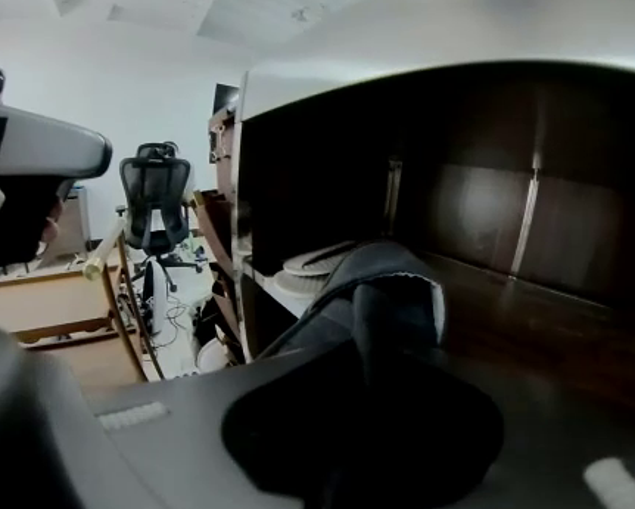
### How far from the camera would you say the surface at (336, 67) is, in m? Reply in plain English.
From the lens, the surface at (336, 67) is about 0.137 meters away.

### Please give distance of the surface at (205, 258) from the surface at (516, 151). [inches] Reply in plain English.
In the real scene, the surface at (205, 258) and the surface at (516, 151) are separated by 103.5 inches, point to point.

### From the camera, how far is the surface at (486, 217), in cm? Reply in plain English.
From where the picture was taken, the surface at (486, 217) is about 39.2 centimeters away.

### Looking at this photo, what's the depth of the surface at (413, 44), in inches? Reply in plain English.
Along the camera's viewing axis, the surface at (413, 44) is 3.5 inches out.

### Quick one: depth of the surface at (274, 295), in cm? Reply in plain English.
The depth of the surface at (274, 295) is 33.3 centimeters.

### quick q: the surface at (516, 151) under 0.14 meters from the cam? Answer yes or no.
No.

